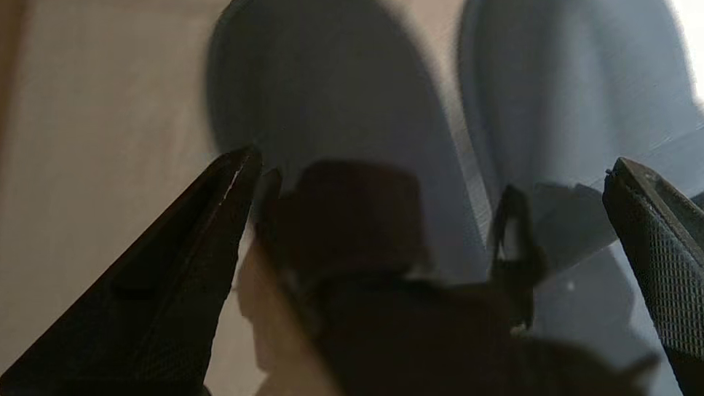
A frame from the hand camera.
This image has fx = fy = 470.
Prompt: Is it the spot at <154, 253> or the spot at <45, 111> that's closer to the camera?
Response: spot at <154, 253>

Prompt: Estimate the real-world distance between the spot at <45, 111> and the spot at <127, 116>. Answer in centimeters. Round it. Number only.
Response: 4

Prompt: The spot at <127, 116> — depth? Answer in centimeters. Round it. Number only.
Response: 23

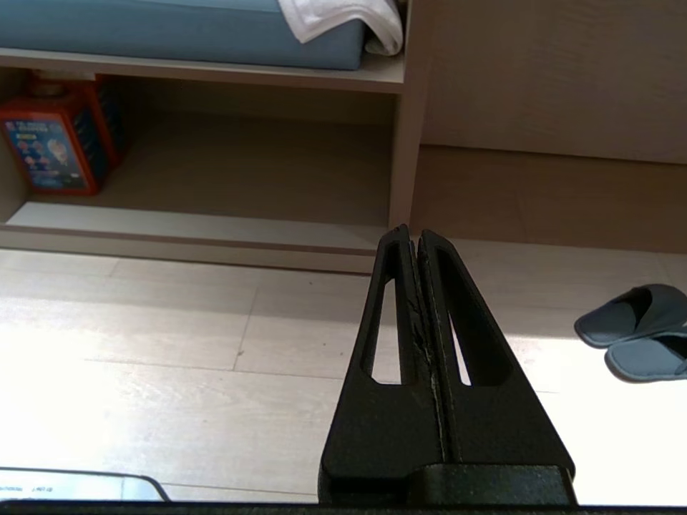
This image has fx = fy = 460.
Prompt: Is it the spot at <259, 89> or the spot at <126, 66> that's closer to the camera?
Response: spot at <126, 66>

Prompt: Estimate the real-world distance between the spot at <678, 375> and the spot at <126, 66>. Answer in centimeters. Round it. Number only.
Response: 107

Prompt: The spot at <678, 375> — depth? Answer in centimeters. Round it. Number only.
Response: 80

